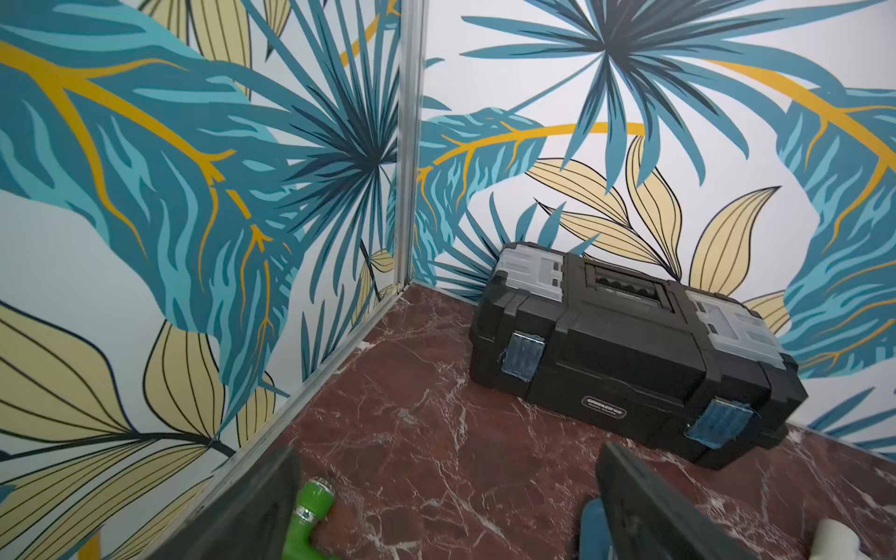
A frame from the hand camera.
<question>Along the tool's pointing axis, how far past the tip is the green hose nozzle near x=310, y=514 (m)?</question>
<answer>0.131</answer>
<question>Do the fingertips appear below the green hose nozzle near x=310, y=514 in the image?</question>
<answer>no</answer>
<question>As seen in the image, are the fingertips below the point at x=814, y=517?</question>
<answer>no</answer>
